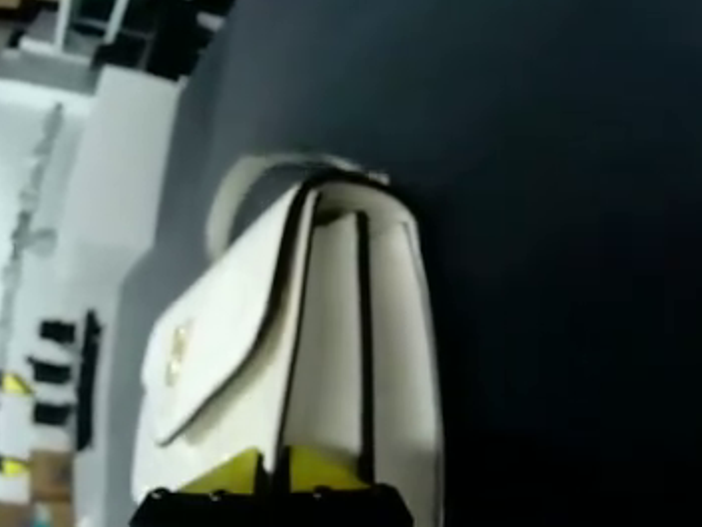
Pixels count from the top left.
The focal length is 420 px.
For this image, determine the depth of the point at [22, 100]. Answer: About 98.0 inches
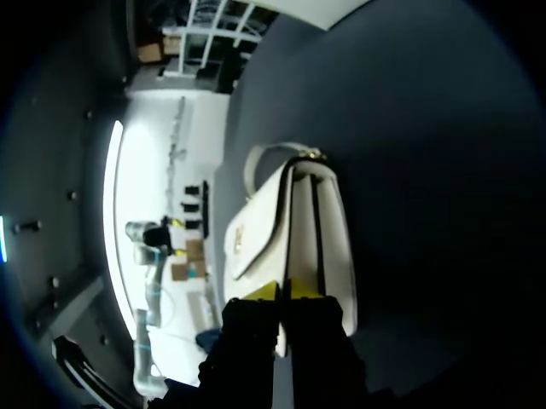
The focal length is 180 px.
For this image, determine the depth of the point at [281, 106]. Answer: About 9.0 inches
